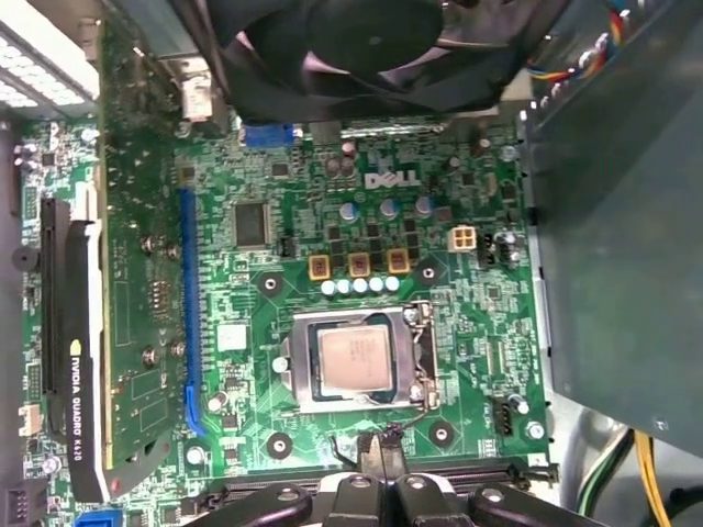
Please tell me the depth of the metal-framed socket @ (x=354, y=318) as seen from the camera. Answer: 20.2 centimeters
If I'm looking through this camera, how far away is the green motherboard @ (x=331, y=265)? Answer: 20.7 centimeters
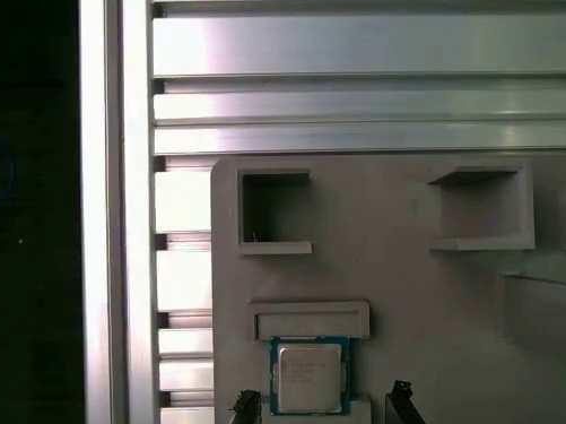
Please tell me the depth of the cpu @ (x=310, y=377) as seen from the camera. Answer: 20.4 centimeters
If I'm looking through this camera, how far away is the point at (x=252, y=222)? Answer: 20.7 centimeters
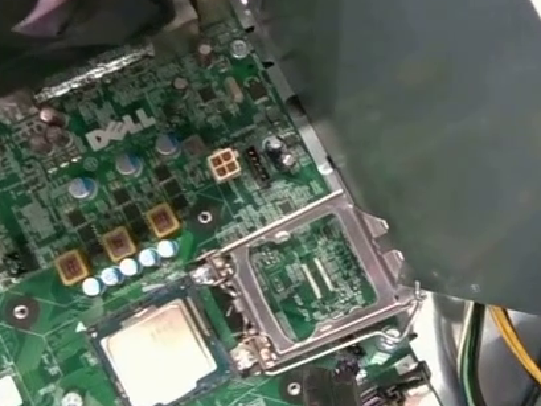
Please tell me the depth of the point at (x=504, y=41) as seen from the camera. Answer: 8.8 centimeters
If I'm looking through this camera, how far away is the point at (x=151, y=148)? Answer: 21.0 centimeters
